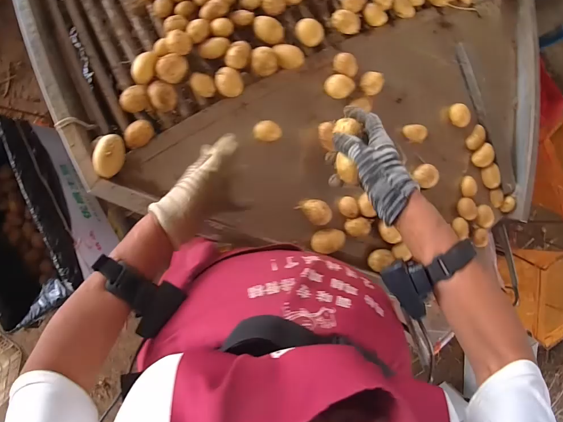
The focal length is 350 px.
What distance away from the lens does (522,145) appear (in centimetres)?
57.4

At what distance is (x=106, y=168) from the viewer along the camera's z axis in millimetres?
420

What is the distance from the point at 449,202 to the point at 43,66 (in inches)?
28.12

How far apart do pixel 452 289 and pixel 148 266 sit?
329 millimetres

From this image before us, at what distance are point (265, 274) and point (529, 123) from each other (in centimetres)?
59.9

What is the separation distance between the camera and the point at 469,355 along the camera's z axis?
32.4 cm

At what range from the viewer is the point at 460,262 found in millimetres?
337

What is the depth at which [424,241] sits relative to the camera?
0.356 meters

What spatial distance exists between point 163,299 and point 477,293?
1.094ft

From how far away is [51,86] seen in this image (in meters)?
0.402

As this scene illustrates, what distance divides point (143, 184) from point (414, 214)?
36.9 cm

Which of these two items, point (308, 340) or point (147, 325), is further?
point (147, 325)

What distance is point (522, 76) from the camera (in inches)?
22.25

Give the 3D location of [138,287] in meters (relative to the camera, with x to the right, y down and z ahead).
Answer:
(-0.147, 0.081, 0.335)

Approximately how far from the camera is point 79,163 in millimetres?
423

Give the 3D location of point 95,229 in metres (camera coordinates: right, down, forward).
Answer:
(-0.434, 0.047, 0.736)

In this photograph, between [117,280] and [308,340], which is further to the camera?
[117,280]

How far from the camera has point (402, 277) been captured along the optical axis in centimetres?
36.0

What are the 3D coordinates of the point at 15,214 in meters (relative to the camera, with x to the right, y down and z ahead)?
(-0.642, 0.017, 0.665)

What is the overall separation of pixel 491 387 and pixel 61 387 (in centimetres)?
39.1
